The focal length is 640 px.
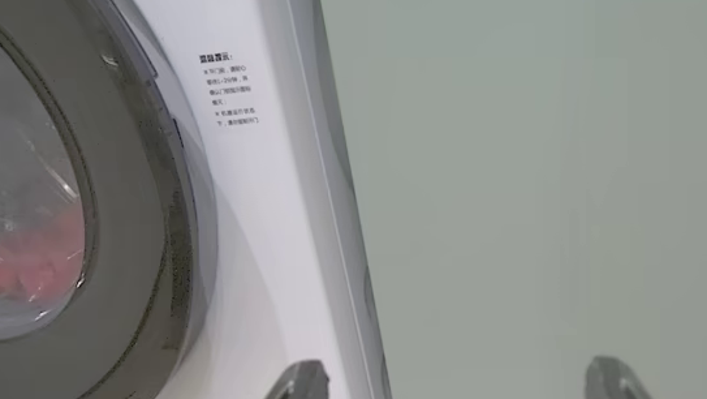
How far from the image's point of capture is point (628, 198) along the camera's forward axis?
1.504ft

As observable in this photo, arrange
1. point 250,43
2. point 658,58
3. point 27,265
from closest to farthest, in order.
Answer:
point 658,58 → point 250,43 → point 27,265

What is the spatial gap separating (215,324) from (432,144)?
9.48 inches

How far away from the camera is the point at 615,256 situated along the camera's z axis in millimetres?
474

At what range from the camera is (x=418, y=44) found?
45.9 cm

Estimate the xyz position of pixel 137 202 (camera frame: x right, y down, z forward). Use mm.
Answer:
(-153, 5, 491)

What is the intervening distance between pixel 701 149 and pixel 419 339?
26.5 centimetres

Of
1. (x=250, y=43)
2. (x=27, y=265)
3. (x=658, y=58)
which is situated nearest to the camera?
(x=658, y=58)

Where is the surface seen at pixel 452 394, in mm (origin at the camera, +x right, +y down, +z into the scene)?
(87, 173, 545)

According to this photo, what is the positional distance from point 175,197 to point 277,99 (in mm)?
99

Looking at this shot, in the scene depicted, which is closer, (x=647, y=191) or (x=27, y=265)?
(x=647, y=191)

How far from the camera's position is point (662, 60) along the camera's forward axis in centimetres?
42.6

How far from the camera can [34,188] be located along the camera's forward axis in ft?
1.995

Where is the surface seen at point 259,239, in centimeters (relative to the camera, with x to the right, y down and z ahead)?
(-7.2, 3.3, 51.7)

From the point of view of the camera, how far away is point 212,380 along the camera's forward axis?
578 mm

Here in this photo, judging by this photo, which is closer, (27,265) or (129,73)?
(129,73)

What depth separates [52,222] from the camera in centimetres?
61.5

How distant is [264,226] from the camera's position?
0.512 meters

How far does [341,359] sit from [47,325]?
259mm

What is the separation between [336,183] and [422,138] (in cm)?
7.8

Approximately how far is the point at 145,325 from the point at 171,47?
0.689 feet

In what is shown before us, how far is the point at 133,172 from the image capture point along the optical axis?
1.585 ft
